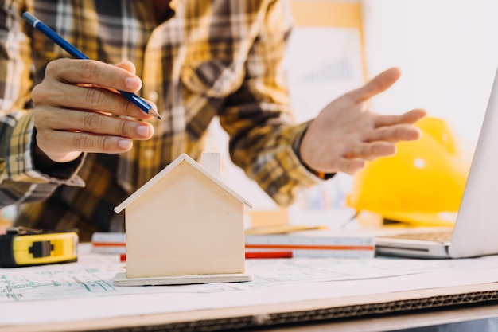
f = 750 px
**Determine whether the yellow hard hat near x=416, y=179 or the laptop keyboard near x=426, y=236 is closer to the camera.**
The laptop keyboard

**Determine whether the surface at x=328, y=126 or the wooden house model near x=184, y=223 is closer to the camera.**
The wooden house model near x=184, y=223

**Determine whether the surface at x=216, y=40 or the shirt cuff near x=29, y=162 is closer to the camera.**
The shirt cuff near x=29, y=162

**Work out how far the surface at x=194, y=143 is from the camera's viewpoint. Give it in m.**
Roughly 1.207 m

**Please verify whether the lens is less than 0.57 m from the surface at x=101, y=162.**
No

